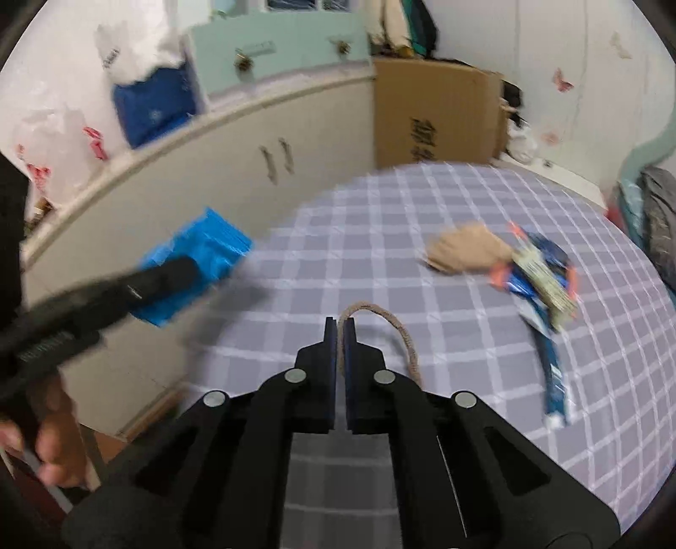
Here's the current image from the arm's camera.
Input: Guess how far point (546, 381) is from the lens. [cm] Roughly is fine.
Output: about 13 cm
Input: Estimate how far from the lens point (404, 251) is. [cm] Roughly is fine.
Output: about 23 cm
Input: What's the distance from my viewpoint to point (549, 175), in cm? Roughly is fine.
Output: about 93 cm
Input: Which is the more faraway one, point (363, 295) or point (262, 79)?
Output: point (262, 79)
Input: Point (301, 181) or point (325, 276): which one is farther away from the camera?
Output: point (301, 181)
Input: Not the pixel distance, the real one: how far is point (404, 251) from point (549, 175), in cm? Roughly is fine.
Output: about 128 cm
